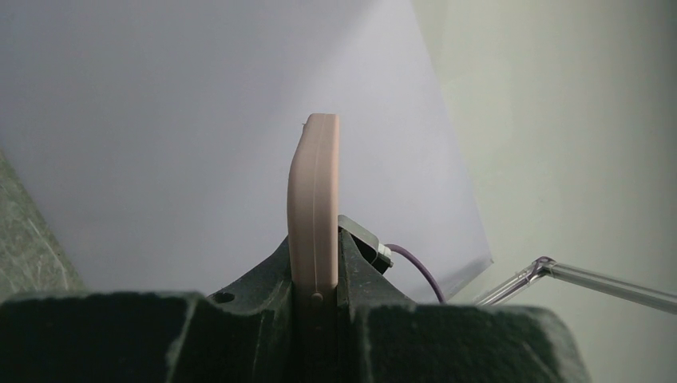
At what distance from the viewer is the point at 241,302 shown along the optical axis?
0.072m

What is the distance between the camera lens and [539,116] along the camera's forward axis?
1.033 meters

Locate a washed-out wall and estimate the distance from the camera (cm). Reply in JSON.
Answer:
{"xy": [571, 128], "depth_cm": 107.4}

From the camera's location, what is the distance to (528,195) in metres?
1.041

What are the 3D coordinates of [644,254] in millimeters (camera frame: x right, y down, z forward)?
(1101, 217, 1221)

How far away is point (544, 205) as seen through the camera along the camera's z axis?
1064 mm

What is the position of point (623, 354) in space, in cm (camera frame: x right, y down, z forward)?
(98.0, 55.3, 117.0)

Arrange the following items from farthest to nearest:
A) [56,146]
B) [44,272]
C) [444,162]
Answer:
[444,162] → [56,146] → [44,272]

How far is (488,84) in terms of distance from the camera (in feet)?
3.167

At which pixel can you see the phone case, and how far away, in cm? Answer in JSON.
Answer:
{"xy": [314, 192], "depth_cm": 8.3}

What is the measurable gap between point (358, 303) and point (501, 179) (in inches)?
41.21

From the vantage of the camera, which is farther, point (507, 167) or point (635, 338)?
point (635, 338)

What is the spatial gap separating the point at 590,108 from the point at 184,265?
4.124 feet

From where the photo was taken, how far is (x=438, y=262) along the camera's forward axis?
90.2cm

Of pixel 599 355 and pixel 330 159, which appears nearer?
pixel 330 159

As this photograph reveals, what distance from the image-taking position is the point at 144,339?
33 mm

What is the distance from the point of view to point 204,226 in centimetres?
69.1

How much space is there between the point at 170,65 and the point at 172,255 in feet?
1.216

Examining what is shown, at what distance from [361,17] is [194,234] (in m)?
0.596
